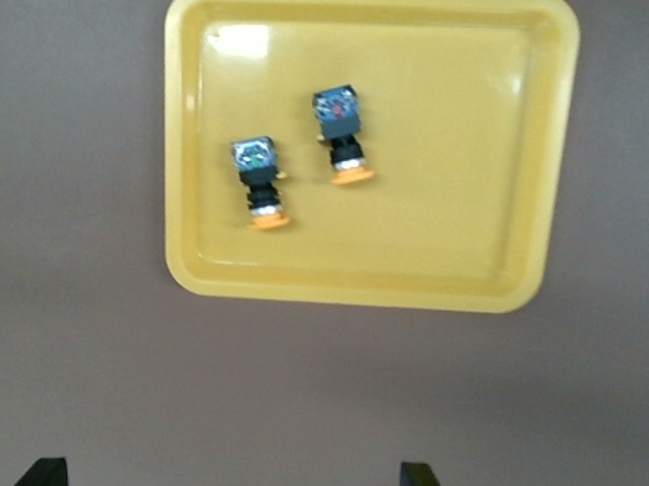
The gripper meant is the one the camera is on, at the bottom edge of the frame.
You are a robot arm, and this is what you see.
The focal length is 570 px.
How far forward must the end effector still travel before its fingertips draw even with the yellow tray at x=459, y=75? 34.1 centimeters.
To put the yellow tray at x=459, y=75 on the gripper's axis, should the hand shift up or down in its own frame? Up.
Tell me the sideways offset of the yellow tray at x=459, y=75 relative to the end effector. Right by 17.0 centimeters.
